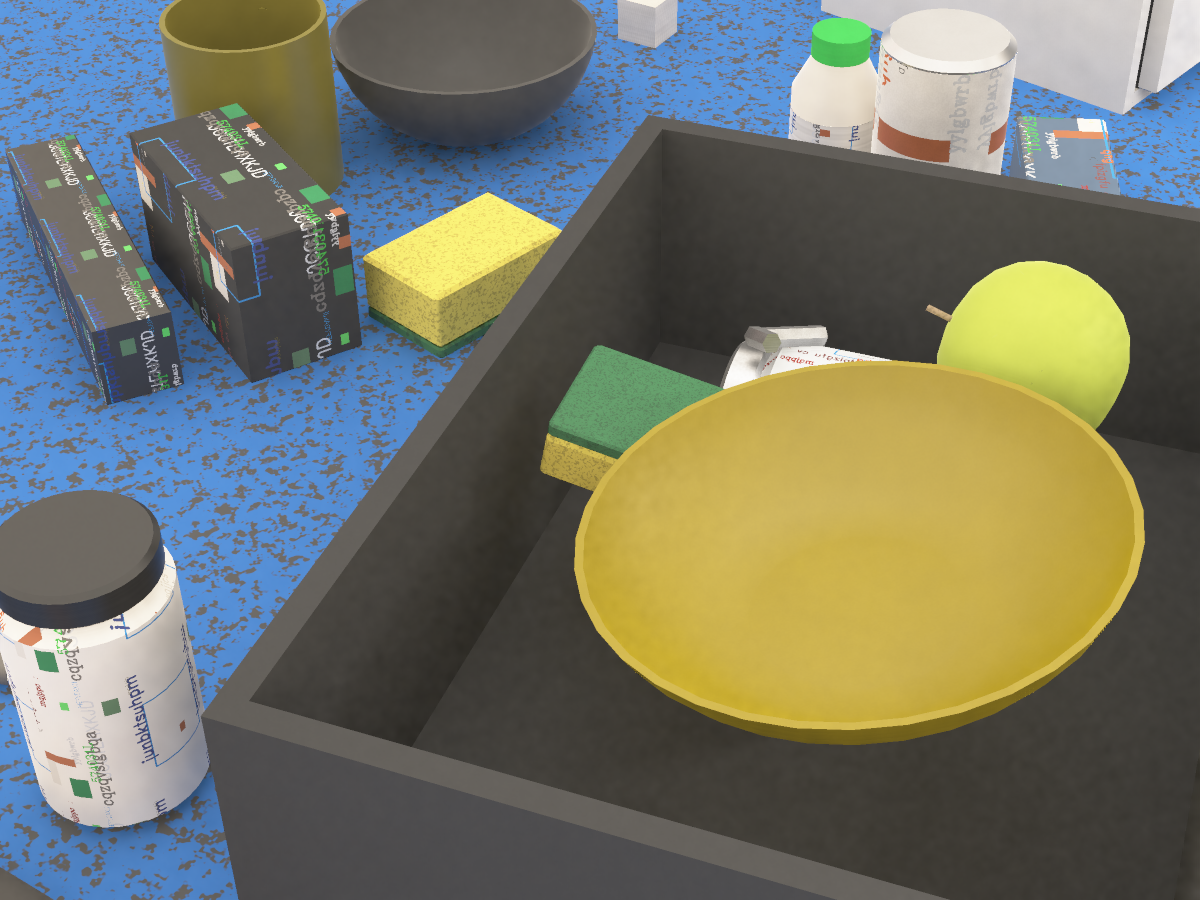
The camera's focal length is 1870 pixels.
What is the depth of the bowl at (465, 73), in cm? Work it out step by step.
Real size ≈ 13.5 cm
Edges: (341, 73), (584, 73)
Size in the image = 584 - 341 = 243 px
Depth = focal length × real size / size in the image = 1870 × 13.5 / 243 = 103.9 cm
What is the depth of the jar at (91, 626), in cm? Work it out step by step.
Real size ≈ 12.4 cm
Edges: (64, 492), (131, 824)
Size in the image = √((131 - 64)² + (824 - 492)²) = 339 px
Depth = focal length × real size / size in the image = 1870 × 12.4 / 339 = 68.4 cm
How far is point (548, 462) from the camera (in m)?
0.715
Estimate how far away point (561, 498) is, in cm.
81.9
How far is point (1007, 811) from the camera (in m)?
0.680
